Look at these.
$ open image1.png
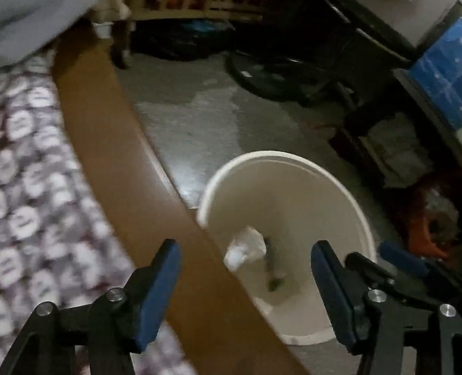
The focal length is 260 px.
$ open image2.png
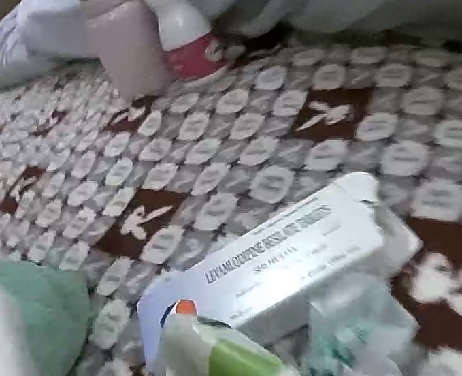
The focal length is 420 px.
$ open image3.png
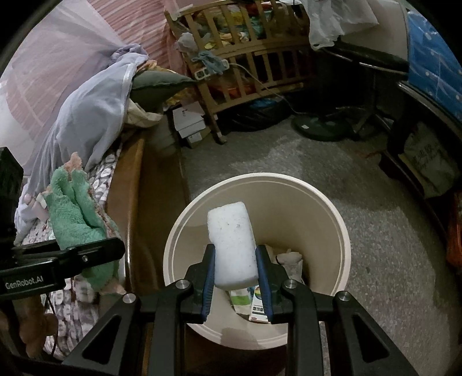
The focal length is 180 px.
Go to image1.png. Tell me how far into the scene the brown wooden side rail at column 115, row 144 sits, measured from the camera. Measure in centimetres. The depth is 19.8 centimetres.
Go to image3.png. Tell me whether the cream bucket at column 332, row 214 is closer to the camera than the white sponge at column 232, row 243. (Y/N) N
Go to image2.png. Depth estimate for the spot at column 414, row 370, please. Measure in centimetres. Depth: 12.3 centimetres.
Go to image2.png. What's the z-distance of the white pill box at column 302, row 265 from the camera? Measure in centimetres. The depth is 16.0 centimetres.
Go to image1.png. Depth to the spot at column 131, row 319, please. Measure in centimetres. 6.9 centimetres.
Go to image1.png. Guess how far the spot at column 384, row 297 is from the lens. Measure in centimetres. Looks like 6.9 centimetres.
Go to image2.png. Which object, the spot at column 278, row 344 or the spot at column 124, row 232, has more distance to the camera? That would be the spot at column 124, row 232.
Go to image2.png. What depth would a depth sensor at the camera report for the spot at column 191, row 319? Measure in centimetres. The depth is 13.5 centimetres.
